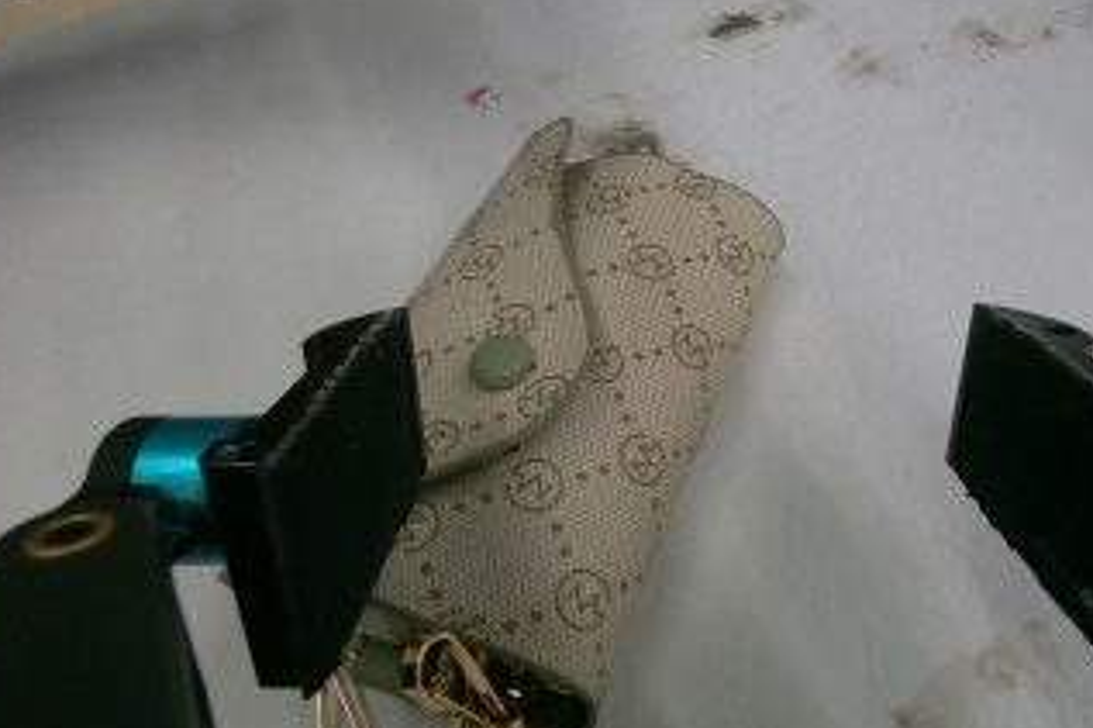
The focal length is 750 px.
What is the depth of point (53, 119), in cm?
22.4
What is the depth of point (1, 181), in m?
0.209
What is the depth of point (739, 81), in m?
0.209
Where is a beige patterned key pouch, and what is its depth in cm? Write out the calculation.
Position in the image: (584, 298)
Edges: (426, 704), (641, 158)
Apparent size = √((641 - 426)² + (704 - 158)²) = 587 px
True size ≈ 10.8 cm
Distance from the camera = focal length · true size / apparent size = 750 · 10.8 / 587 = 13.8 cm
